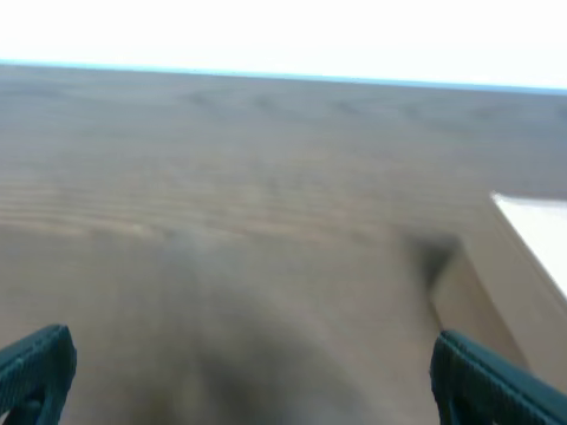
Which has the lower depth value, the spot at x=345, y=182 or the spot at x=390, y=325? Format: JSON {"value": "spot at x=390, y=325"}
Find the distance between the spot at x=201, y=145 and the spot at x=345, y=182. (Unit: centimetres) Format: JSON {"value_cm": 16}
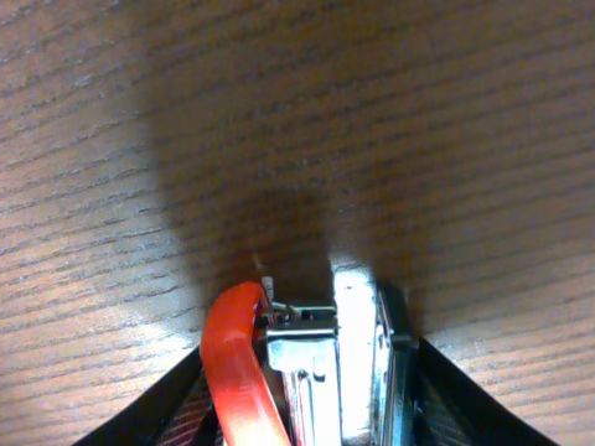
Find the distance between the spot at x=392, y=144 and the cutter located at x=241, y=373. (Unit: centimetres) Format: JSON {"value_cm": 5}
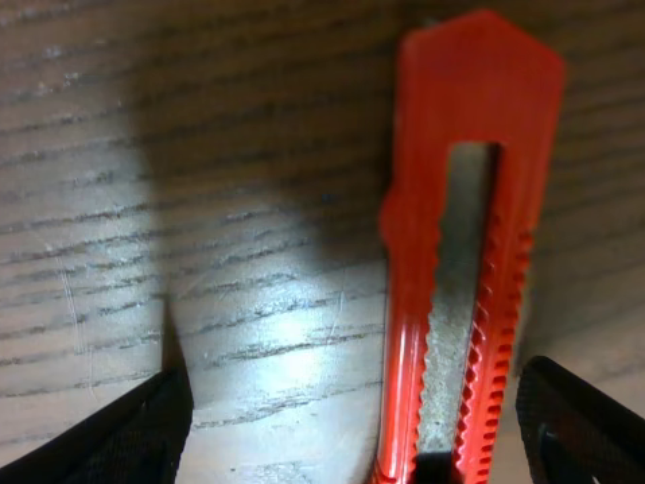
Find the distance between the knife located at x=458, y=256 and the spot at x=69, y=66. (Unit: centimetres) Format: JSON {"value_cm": 7}
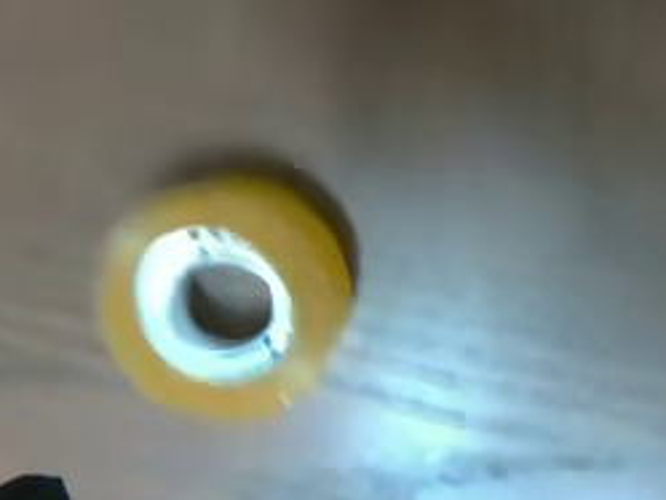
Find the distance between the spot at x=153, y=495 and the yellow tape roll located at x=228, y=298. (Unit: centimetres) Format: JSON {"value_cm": 6}
